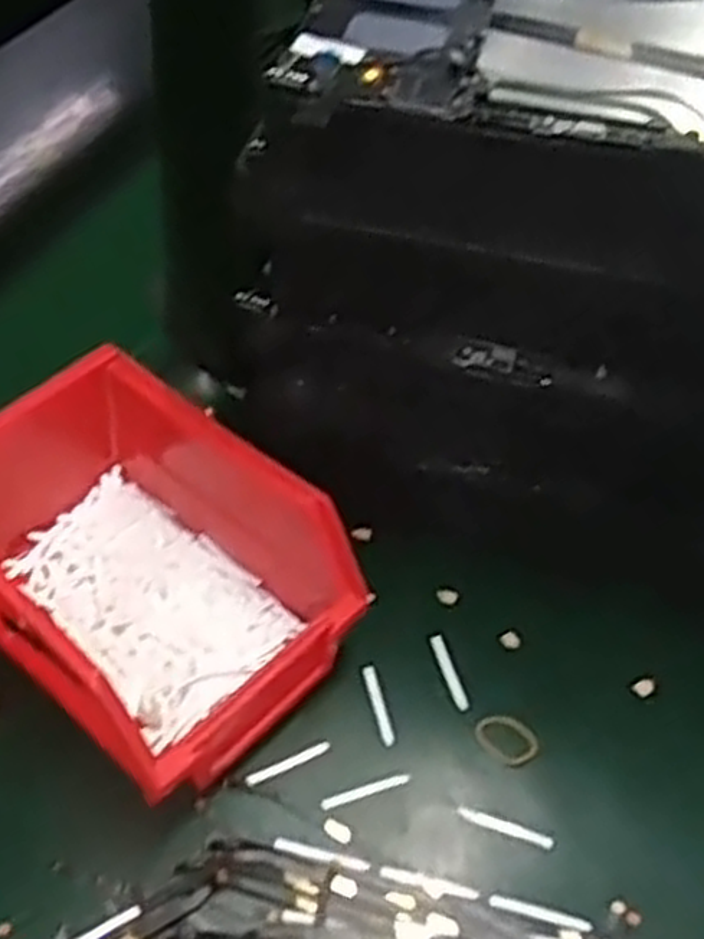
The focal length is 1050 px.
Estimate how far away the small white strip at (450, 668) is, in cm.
40.1
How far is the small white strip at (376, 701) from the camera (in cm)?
38.9
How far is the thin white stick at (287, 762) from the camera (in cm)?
37.3
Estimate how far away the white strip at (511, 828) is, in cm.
35.9
